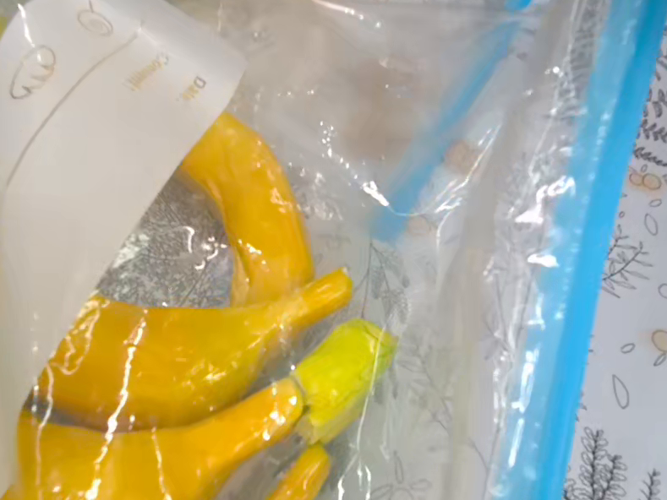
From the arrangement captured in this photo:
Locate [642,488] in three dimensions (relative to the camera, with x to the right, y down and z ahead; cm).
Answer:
(9.7, 7.1, 18.6)

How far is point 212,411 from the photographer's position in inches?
5.81

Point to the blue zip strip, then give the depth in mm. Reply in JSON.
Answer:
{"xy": [600, 207], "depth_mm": 117}

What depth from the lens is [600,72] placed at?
124 mm

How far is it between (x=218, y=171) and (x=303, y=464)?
9.9 centimetres

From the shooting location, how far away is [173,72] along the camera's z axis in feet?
0.499

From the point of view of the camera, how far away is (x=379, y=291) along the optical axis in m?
0.219

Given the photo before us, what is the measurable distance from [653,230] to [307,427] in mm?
177

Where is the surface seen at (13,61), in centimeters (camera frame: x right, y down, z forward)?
(-8.2, -4.5, 14.2)

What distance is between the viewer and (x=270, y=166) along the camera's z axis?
0.202 metres

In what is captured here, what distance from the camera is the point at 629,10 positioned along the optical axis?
0.411 ft

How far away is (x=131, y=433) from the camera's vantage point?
13.5 centimetres

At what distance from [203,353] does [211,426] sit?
0.065 ft

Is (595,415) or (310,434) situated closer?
(310,434)

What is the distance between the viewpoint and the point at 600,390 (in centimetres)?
20.4
